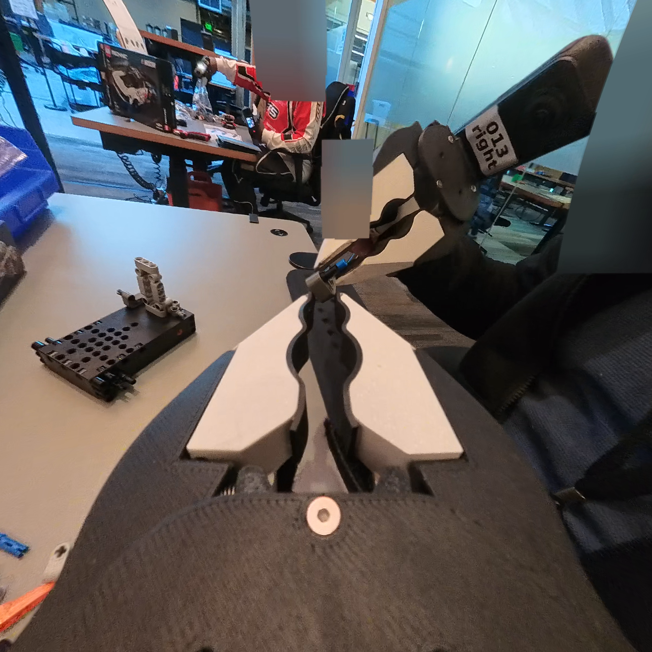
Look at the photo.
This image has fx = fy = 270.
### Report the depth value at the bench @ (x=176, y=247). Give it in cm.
Around 42.7 cm.

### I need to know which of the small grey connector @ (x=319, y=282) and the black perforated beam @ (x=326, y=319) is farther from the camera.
The black perforated beam.

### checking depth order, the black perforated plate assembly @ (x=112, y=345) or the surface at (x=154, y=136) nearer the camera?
The black perforated plate assembly @ (x=112, y=345).

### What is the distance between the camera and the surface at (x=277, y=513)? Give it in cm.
Around 4.9 cm.

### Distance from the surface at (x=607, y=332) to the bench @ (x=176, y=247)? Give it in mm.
Around 513 mm.

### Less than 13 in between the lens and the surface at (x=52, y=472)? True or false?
True.

